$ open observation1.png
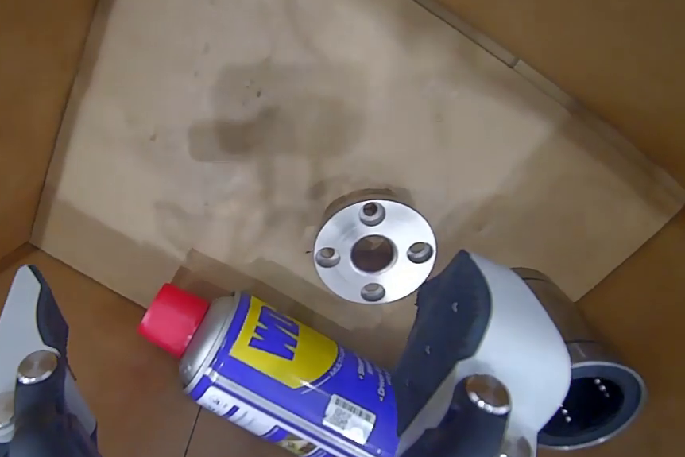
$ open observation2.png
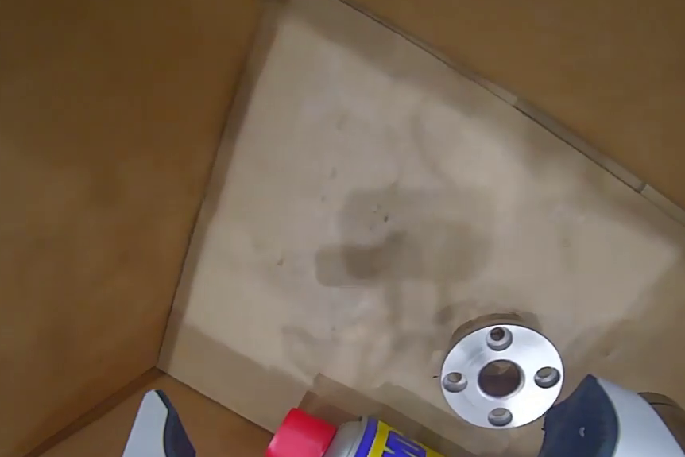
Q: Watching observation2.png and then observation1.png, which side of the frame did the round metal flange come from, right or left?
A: Right.
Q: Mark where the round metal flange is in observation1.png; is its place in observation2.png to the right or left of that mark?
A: Right.
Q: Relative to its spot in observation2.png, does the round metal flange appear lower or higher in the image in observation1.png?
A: Higher.
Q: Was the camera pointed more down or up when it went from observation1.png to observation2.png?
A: Up.
